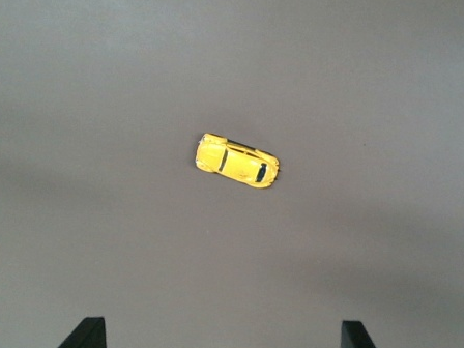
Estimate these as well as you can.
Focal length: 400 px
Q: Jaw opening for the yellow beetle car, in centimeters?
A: 4.6cm
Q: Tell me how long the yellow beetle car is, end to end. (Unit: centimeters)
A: 10.5cm
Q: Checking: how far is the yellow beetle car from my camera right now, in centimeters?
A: 49.8cm
